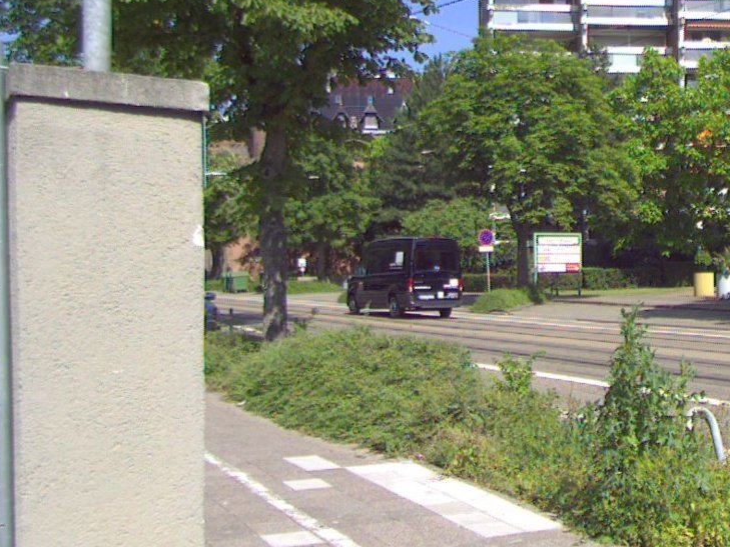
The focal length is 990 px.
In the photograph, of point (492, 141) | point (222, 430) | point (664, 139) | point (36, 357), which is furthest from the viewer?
point (664, 139)

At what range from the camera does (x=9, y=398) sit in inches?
108

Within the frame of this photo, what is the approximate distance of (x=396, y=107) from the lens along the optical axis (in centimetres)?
6507

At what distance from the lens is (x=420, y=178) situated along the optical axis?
62911mm

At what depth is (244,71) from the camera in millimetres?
15042

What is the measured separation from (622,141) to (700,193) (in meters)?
6.72

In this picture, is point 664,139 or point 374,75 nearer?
point 374,75

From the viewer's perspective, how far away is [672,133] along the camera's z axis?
45887 mm

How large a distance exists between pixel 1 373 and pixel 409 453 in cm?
567

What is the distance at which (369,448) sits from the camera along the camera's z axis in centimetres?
853

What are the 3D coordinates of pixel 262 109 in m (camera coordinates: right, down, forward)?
(-1.43, -2.31, 15.00)

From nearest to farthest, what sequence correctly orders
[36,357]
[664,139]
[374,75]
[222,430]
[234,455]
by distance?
[36,357] → [234,455] → [222,430] → [374,75] → [664,139]

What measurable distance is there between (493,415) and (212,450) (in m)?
2.37

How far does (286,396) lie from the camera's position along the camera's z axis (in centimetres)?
1048

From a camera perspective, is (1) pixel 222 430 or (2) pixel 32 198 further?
(1) pixel 222 430

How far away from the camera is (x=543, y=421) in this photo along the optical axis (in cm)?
805

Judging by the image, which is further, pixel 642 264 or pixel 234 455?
pixel 642 264

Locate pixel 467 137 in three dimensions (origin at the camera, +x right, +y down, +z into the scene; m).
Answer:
(4.06, -5.14, 38.68)

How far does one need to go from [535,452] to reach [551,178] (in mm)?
31508

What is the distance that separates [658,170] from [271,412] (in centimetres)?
4017

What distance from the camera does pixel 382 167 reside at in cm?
6442

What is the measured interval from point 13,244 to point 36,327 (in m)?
0.21

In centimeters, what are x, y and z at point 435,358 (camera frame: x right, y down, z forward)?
(71, 82, 991)
